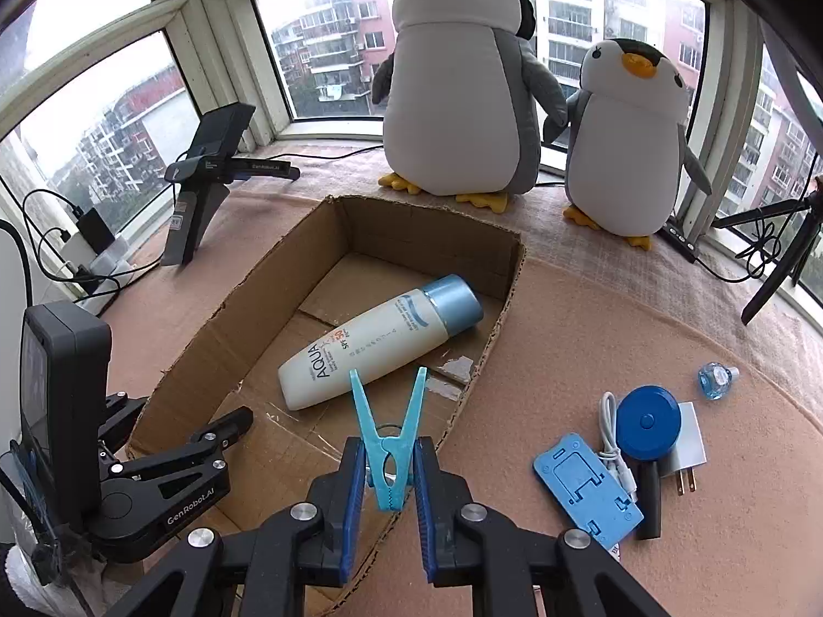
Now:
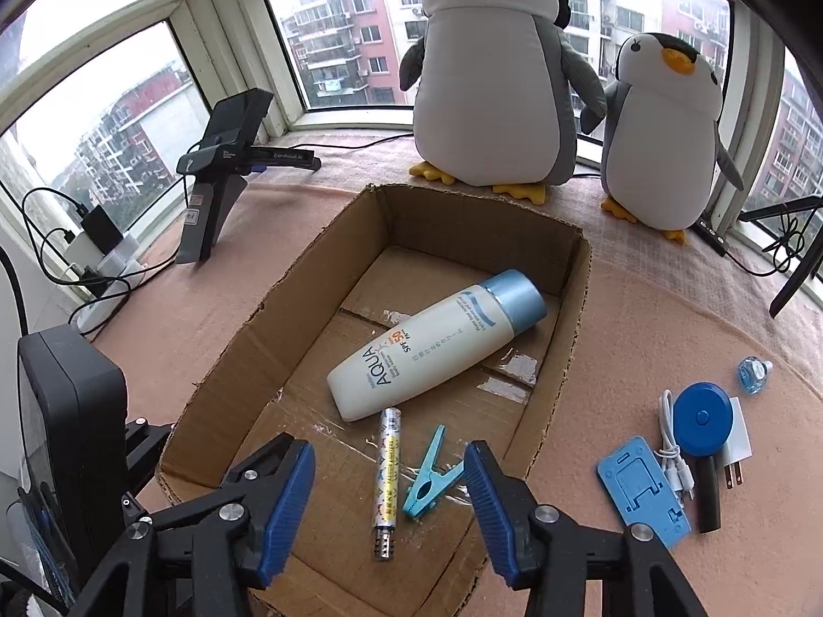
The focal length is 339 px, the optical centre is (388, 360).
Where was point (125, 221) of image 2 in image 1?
[121, 221]
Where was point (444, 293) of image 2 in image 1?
[388, 296]
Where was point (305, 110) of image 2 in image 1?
[291, 120]
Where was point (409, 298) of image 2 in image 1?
[361, 301]
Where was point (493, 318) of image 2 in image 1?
[426, 320]
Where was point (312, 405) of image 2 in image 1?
[266, 396]
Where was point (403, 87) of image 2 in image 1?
[375, 101]
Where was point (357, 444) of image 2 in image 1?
[302, 432]
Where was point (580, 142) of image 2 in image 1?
[545, 150]
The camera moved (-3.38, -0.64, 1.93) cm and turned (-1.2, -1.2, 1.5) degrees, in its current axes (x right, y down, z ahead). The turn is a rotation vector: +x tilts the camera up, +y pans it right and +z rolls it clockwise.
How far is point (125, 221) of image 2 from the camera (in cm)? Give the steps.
Match in image 1: (121, 221)
Lens distortion: too large to triangulate
Depth ≈ 38.5 cm
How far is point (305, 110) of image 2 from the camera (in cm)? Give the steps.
Match in image 1: (291, 120)
Lens distortion: too large to triangulate
Depth ≈ 47.4 cm
